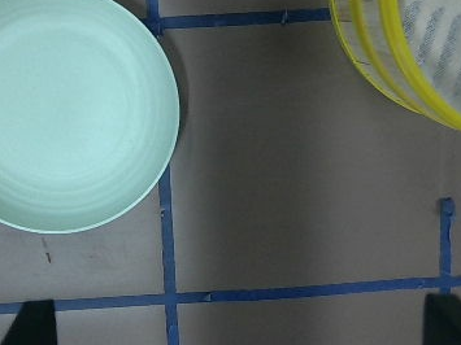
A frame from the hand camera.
sideways + vertical offset from gripper axis to the green bowl at (51,104)
(Unit: cm) Answer in a sentence. -> You'd go 12.8 cm to the left and 1.5 cm up.
How far forward until the jaws are level with the green bowl at (51,104) (cm)? Tell me briefly. -> Approximately 33.7 cm.
